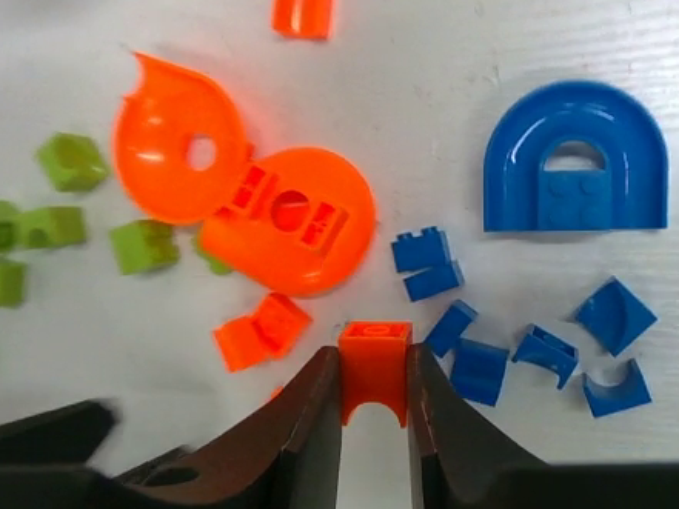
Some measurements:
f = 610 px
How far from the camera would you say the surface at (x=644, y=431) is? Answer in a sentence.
The surface at (x=644, y=431) lies at roughly 0.166m from the camera.
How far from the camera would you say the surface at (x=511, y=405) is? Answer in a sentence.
The surface at (x=511, y=405) lies at roughly 0.180m from the camera.
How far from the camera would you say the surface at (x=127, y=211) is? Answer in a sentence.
The surface at (x=127, y=211) lies at roughly 0.227m from the camera.
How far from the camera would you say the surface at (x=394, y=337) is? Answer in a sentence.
The surface at (x=394, y=337) lies at roughly 0.142m from the camera.
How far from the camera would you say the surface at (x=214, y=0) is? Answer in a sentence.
The surface at (x=214, y=0) lies at roughly 0.208m from the camera.
